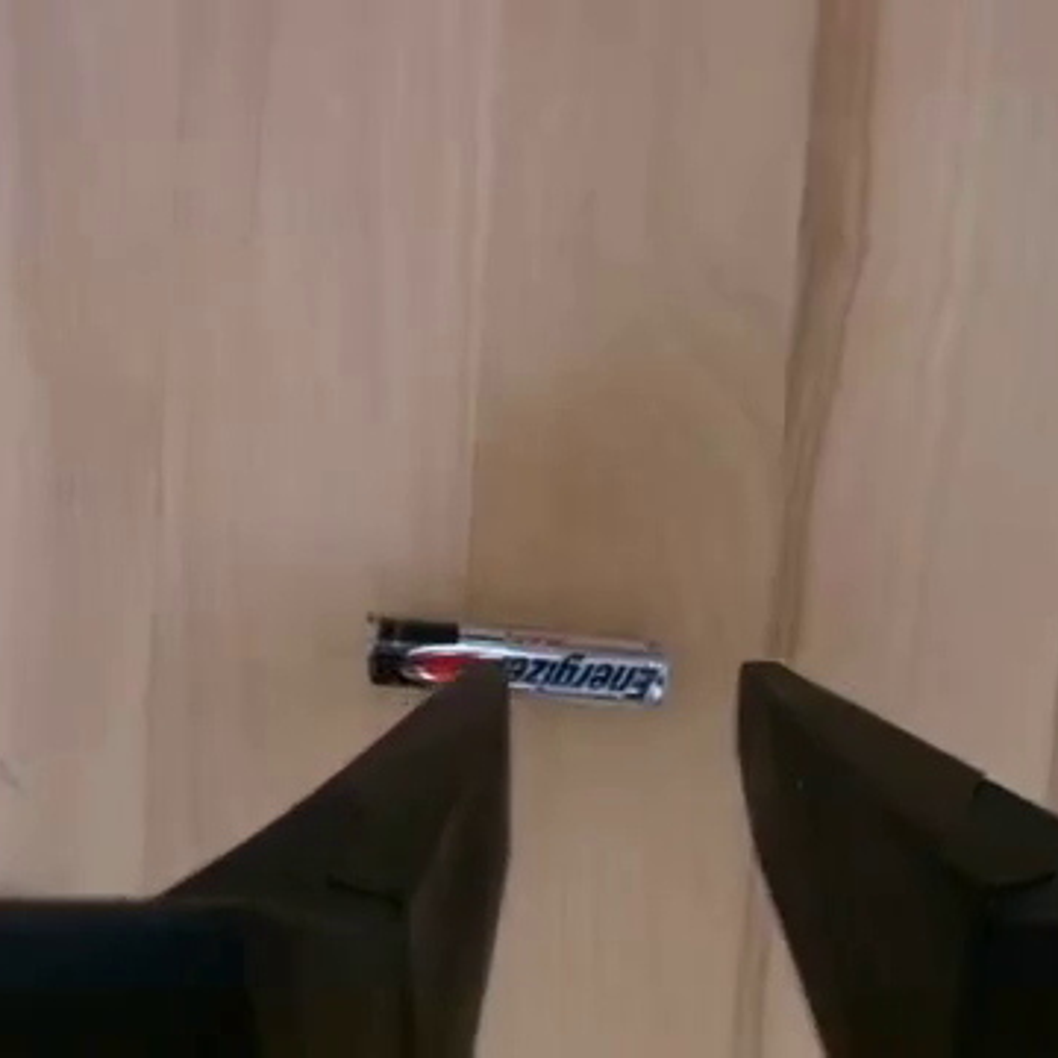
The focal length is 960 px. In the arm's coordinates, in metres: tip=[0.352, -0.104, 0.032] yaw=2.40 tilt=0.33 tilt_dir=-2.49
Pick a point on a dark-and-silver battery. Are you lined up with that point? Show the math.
Dark-and-silver battery: pixel (565, 665)
Going straight down, the gripper lands at: (615, 665)
Gap right in the image ≈ -0.007 m
Gap up in the image ≈ 0.000 m
Image right, in the arm's axes = (cos(yaw), sin(yaw)) = (cos(2.40), sin(2.40)) = (-0.737, 0.675)
Image up, in the arm's axes = (-sin(yaw), cos(yaw)) = (-0.675, -0.737)
Move = gap right × image right + gap up × image up = -0.007 × (-0.737, 0.675) + 0.000 × (-0.675, -0.737) = (0.005, -0.005) m
Target = tip + move = (0.352, -0.104) + (0.005, -0.005) = (0.357, -0.109) m
Length of the move = √(0.005² + (-0.005)²) = 0.007 m
Lined up (within 0.02 m)? 0.007 < 0.02, so yes
